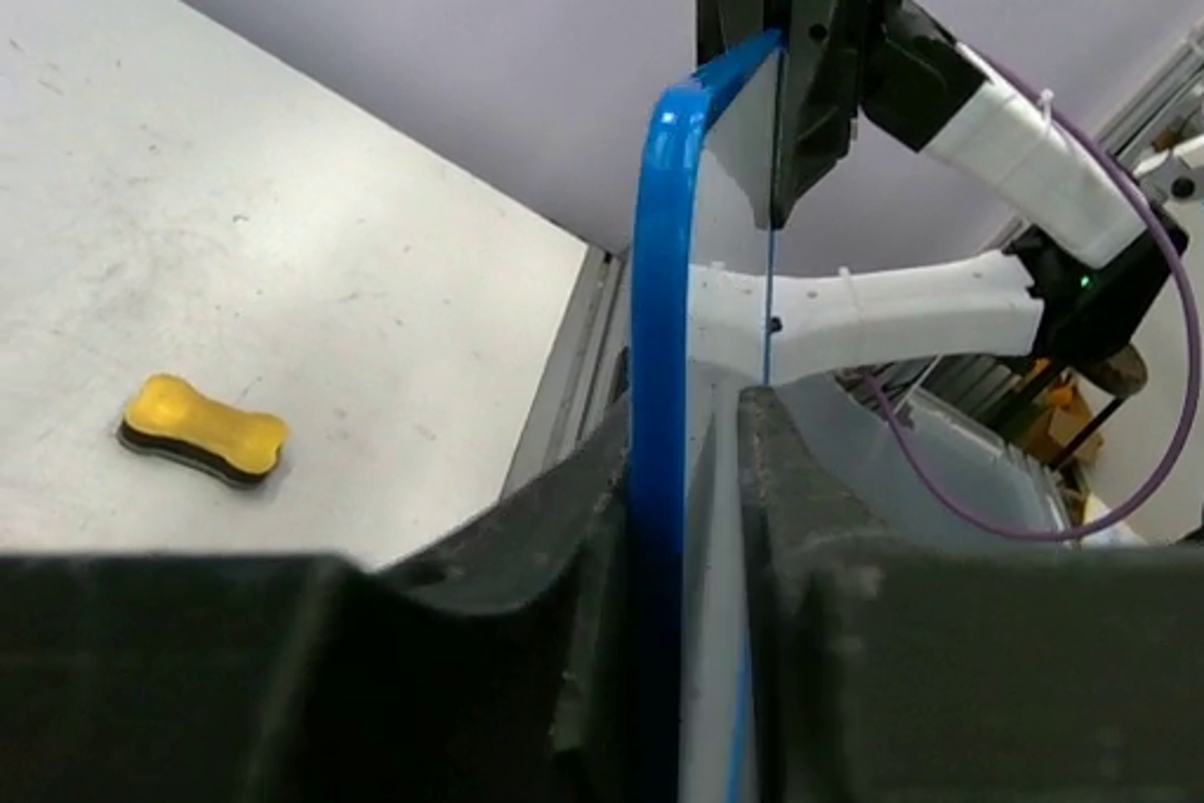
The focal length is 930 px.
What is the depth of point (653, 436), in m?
0.099
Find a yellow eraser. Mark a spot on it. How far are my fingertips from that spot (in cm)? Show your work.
Where the fingertips would meet: pixel (703, 402), depth ~ 14.9 cm
Yellow eraser: pixel (170, 420), depth ~ 45.2 cm
Forward = object depth - fingertip depth = 45.2 - 14.9 = 30.3 cm
Right of the fingertips ~ -27.4 cm
Down from the fingertips ~ 4.3 cm
Distance = sqrt(forward**2 + right**2 + down**2) = sqrt(30.3**2 + (-27.4)**2 + 4.3**2) = 41.1 cm
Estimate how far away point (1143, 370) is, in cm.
226.8
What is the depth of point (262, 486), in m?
0.478
